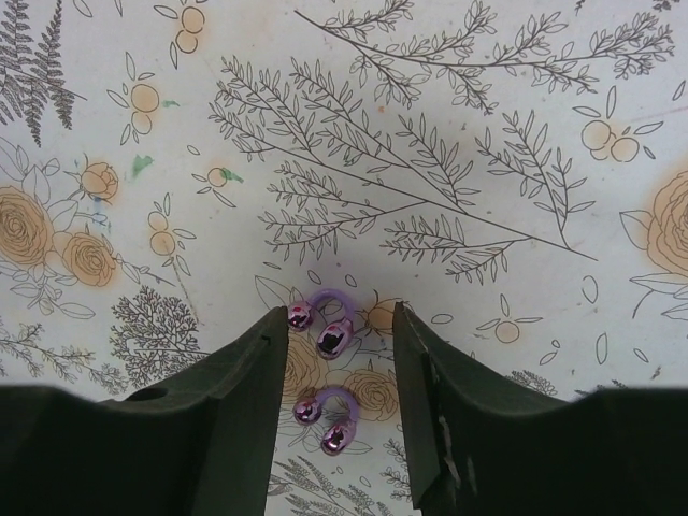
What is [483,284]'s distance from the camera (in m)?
0.162

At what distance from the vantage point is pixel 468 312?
0.166m

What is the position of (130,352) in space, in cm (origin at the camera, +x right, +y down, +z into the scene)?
(-10.7, 4.5, 21.1)

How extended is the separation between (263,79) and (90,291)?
13.4 cm

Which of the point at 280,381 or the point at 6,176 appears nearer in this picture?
the point at 280,381

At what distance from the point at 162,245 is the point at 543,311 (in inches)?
6.37

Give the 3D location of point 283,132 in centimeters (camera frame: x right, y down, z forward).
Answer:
(-2.3, -5.0, 16.2)

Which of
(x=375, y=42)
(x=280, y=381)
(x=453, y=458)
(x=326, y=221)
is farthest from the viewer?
(x=326, y=221)

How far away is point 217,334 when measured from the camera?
0.196 m

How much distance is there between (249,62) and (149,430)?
0.146m

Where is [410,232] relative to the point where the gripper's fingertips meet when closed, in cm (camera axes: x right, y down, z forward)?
(2.7, -3.1, 1.3)

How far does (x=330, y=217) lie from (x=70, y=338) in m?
0.156

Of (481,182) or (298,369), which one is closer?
(481,182)

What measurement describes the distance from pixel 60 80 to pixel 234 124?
0.265 feet

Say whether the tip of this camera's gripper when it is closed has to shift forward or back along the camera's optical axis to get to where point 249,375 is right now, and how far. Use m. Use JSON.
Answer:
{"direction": "back", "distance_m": 0.063}

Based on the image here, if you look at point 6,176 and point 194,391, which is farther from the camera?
point 6,176

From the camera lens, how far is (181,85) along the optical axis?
166 mm

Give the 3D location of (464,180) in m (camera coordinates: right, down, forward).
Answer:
(0.044, -0.030, 0.153)

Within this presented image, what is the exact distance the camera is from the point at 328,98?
15.5 centimetres

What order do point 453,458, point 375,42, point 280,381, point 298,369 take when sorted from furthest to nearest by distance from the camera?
point 298,369
point 375,42
point 280,381
point 453,458

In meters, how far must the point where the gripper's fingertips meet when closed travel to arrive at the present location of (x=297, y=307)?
0.032

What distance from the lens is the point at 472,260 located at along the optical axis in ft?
0.526

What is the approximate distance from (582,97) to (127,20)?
17.0cm

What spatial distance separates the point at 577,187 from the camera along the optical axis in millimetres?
145

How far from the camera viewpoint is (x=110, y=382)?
0.219 m

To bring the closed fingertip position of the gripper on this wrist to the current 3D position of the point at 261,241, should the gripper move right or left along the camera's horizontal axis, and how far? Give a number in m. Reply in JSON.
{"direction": "left", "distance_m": 0.033}

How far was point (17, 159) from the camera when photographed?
0.192 metres
